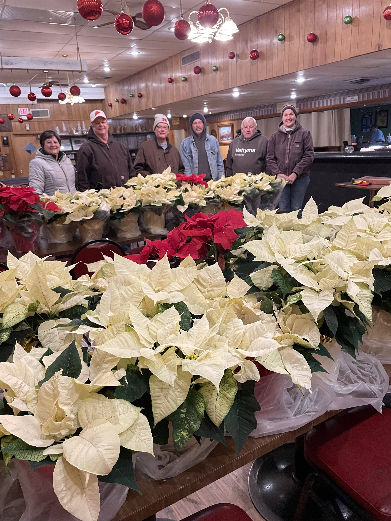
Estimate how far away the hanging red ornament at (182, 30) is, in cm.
330.1
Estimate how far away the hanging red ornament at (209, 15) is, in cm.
306.4
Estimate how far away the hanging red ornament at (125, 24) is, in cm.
298.8
